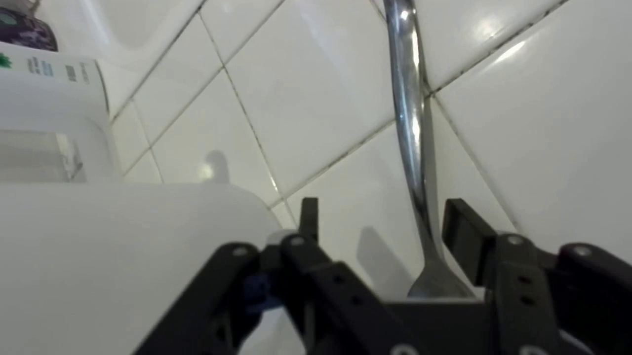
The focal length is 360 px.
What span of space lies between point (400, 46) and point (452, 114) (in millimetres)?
44

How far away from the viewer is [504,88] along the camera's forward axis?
6.40 inches

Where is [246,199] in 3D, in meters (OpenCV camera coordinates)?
(-0.047, 0.015, 0.243)

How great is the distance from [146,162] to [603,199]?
0.323 metres

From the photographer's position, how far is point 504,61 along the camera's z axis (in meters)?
0.162

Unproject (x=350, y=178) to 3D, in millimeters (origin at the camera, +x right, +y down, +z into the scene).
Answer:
(19, 0, 207)

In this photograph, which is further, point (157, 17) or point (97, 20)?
point (97, 20)

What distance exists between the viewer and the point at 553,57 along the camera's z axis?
0.499ft

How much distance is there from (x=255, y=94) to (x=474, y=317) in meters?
0.200

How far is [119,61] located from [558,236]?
0.377 metres

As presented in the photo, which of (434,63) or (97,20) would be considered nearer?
(434,63)

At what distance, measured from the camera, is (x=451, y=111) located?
17.6 cm

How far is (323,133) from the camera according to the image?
217 millimetres

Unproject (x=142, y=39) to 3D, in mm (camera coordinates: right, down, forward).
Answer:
(-156, -125, 325)

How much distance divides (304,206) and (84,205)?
0.340ft

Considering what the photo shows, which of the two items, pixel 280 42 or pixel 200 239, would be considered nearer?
pixel 200 239

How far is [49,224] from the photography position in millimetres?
152

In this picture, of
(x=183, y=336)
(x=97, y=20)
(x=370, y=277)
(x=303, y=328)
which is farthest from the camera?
(x=97, y=20)

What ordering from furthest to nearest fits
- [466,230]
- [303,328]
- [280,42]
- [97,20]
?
[97,20] → [280,42] → [466,230] → [303,328]

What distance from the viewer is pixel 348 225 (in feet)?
0.685

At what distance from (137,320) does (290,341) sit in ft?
0.329

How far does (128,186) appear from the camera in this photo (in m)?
0.193

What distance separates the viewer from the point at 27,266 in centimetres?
14.0
